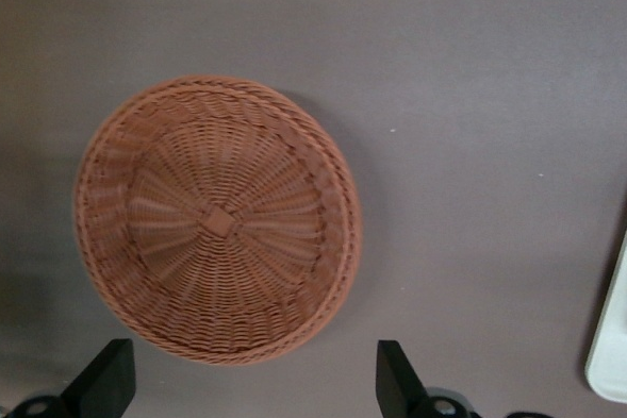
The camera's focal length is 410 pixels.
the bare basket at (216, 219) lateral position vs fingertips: 64 millimeters left
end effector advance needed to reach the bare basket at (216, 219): 284 millimeters
